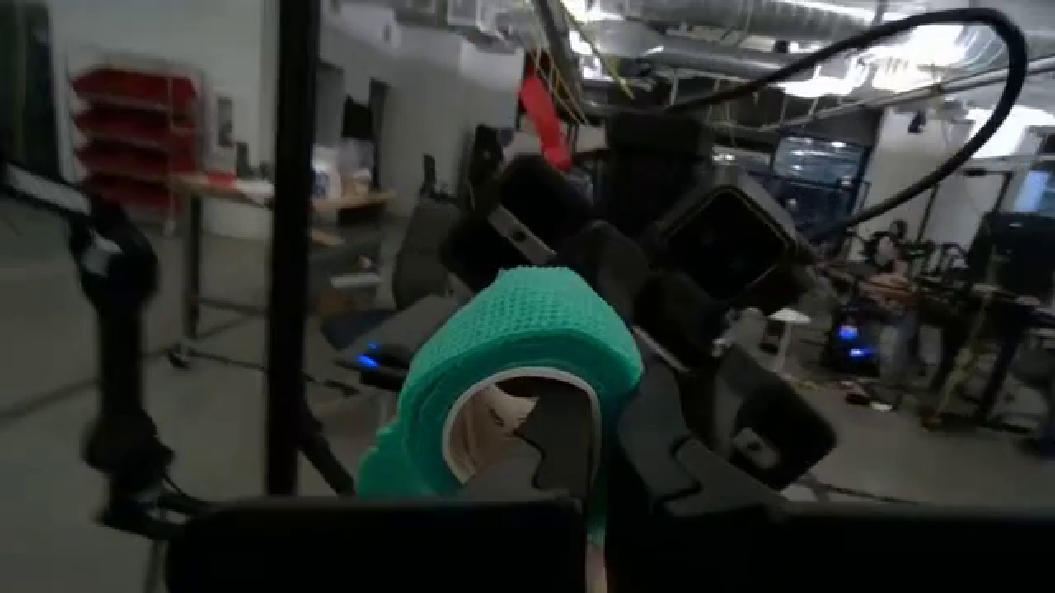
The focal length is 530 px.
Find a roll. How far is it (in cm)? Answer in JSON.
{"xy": [536, 328], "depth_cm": 9.3}
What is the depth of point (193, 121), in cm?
445.4
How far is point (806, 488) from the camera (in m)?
2.64
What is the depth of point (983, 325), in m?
3.49
